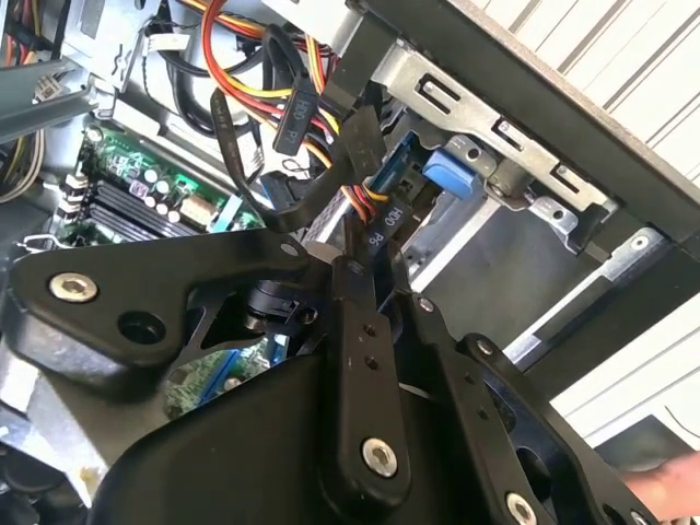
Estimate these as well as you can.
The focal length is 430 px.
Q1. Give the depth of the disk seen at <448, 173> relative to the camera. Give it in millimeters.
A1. 137

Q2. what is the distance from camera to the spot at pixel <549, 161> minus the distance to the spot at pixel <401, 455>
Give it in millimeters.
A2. 58

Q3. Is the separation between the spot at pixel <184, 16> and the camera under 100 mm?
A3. no

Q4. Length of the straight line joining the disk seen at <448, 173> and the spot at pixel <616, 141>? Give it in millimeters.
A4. 46

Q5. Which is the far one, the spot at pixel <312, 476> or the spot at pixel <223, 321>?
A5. spot at pixel <223, 321>

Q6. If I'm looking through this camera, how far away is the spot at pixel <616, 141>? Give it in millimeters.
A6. 116

